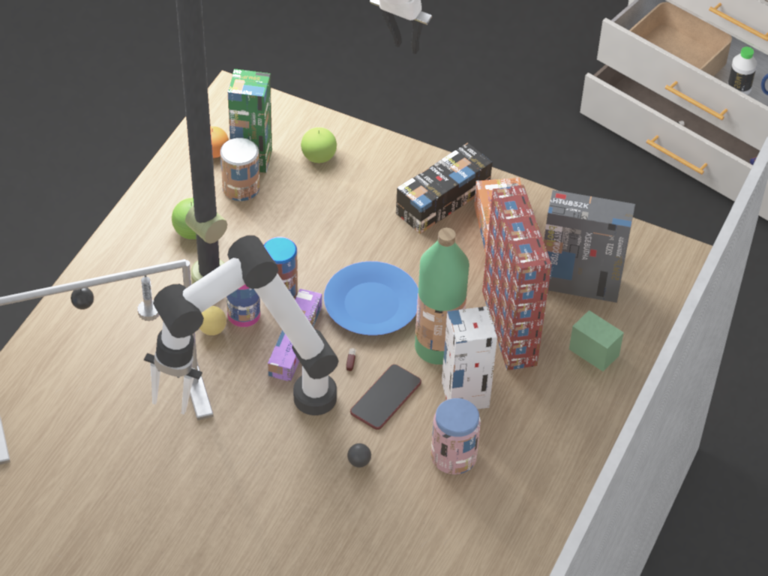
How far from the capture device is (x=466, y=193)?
12.455 ft

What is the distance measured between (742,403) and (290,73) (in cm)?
148.2

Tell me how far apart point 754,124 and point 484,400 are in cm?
142.6

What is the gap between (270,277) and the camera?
3121 millimetres

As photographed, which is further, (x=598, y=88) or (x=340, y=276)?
(x=598, y=88)

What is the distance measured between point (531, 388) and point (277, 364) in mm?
466

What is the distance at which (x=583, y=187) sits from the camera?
15.578ft

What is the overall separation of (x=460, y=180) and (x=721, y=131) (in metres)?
1.322

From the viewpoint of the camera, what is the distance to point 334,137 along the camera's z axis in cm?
386.0

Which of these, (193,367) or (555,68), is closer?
(193,367)

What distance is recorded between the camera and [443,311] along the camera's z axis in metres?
3.437

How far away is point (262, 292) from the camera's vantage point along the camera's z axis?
3162mm

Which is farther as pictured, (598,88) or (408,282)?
(598,88)

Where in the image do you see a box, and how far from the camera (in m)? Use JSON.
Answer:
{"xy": [251, 112], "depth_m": 3.734}

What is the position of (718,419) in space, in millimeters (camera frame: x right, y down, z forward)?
(746, 294, 4296)

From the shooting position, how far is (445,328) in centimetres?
347.5

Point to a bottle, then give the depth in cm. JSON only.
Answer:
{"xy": [439, 294], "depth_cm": 340.2}

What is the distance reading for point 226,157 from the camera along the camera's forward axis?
373.1 centimetres

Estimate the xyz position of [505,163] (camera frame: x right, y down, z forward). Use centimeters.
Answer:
(30.4, -30.9, 479.5)
